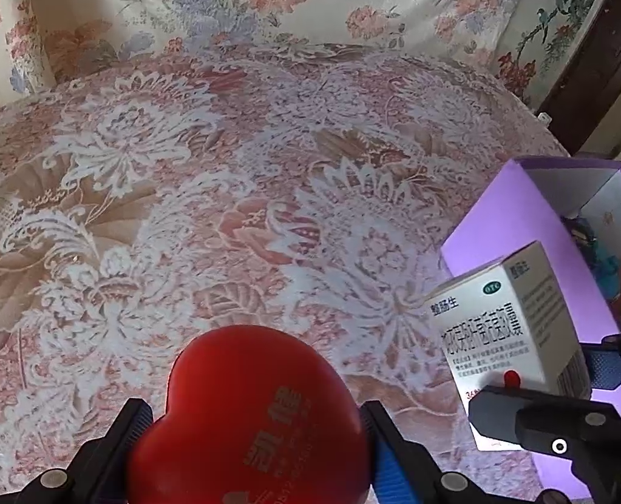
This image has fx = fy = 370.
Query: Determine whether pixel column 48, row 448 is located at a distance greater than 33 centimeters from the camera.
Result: No
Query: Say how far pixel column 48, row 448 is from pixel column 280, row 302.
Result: 18.7 centimeters
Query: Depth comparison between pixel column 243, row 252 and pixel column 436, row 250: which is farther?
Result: Pixel column 436, row 250
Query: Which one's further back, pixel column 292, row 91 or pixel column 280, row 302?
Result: Pixel column 292, row 91
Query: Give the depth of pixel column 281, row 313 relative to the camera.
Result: 25.2 centimeters
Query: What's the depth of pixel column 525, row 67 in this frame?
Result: 113.8 centimeters
